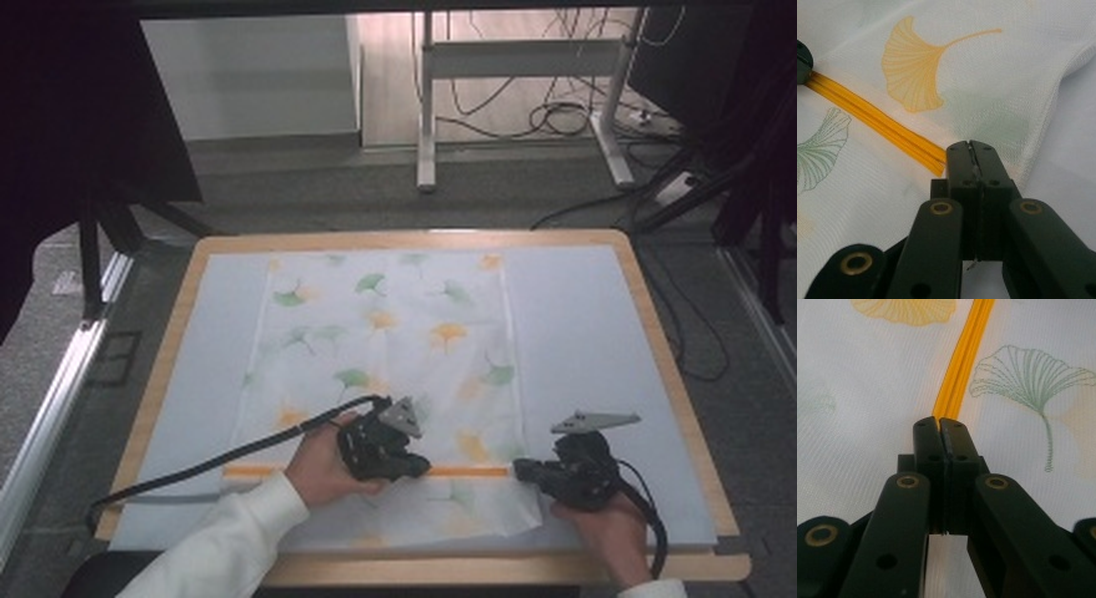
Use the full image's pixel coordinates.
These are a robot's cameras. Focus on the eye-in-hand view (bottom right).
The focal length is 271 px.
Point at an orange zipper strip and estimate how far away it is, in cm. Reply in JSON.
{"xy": [963, 368], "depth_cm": 12.4}
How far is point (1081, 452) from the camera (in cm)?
12.3
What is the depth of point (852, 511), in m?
0.103
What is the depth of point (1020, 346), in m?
0.132
